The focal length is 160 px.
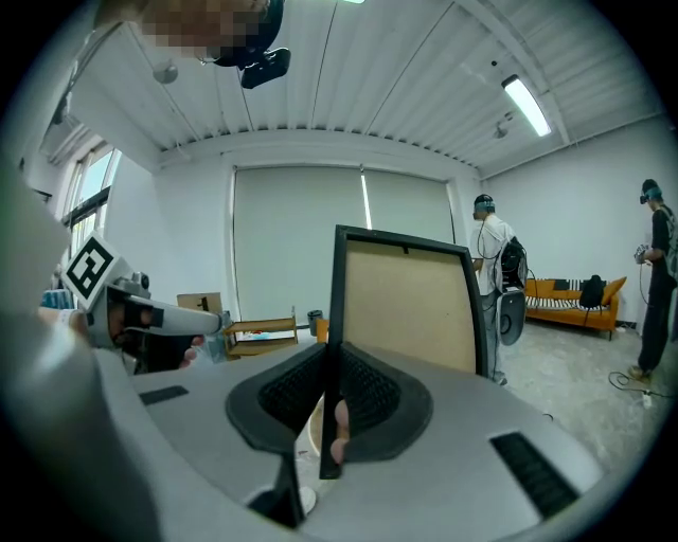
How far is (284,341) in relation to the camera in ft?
4.938

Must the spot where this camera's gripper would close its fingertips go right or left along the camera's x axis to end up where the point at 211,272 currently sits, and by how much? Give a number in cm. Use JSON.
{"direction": "left", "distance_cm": 141.5}

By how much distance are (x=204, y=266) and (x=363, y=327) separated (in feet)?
6.694

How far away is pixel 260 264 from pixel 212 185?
3.692ft

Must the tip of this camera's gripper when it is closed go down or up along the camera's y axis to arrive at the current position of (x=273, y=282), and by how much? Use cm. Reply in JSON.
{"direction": "down", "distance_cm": 12.0}

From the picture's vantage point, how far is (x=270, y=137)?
1535 mm

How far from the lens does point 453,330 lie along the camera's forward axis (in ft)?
0.401

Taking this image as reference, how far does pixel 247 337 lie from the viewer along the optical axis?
66.17 inches

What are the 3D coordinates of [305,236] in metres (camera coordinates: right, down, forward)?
(-0.415, -0.386, 1.923)

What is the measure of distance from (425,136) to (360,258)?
271.7cm

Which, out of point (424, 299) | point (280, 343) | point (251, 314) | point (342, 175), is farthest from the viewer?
point (342, 175)

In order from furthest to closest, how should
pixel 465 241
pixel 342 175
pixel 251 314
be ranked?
pixel 465 241 > pixel 342 175 > pixel 251 314

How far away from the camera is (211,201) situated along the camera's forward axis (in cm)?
147.4

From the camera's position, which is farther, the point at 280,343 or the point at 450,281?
the point at 280,343

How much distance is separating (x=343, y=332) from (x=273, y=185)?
2196mm

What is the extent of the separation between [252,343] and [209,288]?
2.587ft

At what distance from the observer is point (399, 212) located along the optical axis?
220.3 cm

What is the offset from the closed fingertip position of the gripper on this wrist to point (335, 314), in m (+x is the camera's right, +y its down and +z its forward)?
(0.004, -0.018, 0.007)

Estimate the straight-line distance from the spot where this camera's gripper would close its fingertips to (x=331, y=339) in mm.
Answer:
3

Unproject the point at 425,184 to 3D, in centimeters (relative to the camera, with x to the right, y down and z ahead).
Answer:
(145.7, -140.9, 233.3)

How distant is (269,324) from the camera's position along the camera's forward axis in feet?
4.620

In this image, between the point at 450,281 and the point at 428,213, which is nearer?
the point at 450,281

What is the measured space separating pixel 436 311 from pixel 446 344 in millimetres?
31

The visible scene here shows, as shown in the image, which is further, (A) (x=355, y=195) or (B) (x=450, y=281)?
(A) (x=355, y=195)

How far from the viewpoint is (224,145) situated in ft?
4.638

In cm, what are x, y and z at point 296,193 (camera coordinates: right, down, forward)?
(-55.0, -95.3, 188.9)

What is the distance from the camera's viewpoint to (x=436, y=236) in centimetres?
237.1
